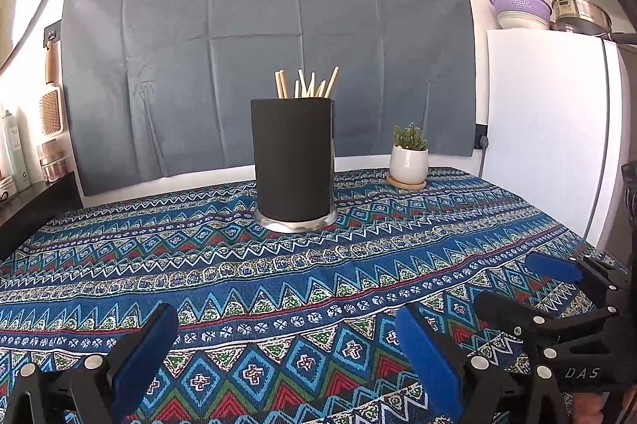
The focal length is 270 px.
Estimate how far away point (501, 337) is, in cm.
16.1
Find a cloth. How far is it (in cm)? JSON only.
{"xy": [285, 400], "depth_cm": 14.7}
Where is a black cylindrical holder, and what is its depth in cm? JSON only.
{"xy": [292, 131], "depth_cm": 28.9}
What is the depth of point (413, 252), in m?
0.28
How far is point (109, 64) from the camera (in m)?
0.43
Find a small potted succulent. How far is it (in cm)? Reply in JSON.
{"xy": [409, 154], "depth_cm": 44.7}
